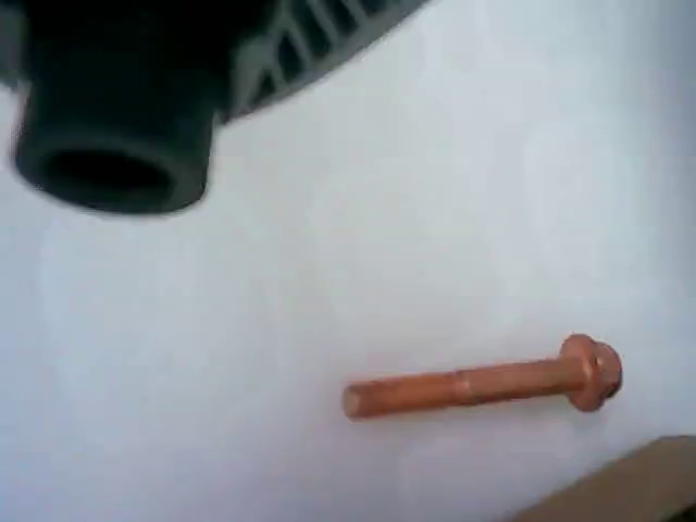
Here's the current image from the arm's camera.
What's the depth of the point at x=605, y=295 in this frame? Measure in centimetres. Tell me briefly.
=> Seen from the camera, the point at x=605, y=295 lies at a depth of 24 centimetres.
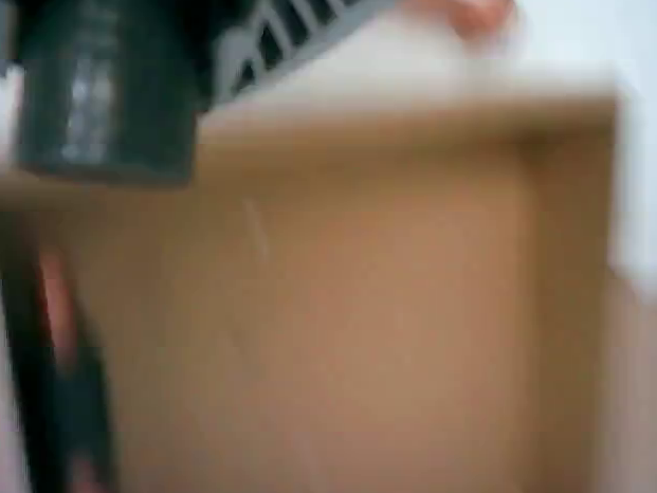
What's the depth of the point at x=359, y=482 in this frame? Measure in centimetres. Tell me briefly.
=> Seen from the camera, the point at x=359, y=482 lies at a depth of 25 centimetres.
